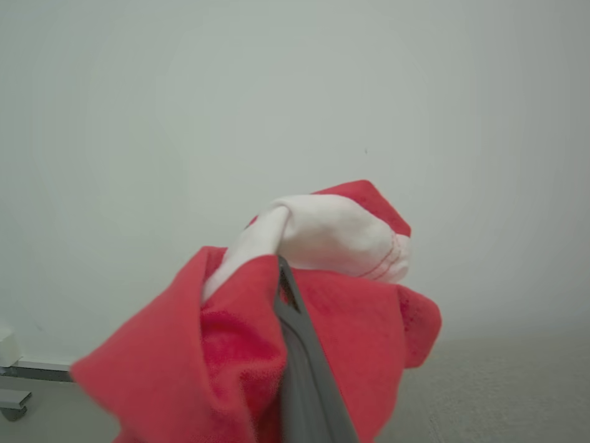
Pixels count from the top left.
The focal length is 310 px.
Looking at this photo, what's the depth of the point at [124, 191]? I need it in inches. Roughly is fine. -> Estimated at 26 inches.
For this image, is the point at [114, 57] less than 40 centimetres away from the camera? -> Nope.
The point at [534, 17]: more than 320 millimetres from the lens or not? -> Yep.
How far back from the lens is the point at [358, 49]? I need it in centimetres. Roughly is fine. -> It's about 56 centimetres away.
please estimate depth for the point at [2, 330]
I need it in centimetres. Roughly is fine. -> 77 centimetres from the camera.
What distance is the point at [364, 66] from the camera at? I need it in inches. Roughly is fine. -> Looks like 22 inches.
